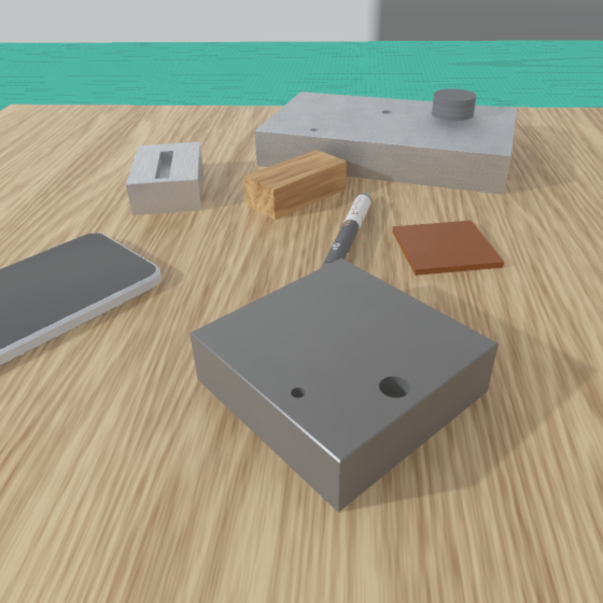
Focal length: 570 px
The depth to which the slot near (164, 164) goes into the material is 0.008 m.
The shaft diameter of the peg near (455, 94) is 0.033 m.
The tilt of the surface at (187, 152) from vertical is 90 deg.
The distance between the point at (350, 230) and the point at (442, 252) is 0.056 m.
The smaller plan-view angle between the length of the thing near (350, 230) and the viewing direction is 18 deg.
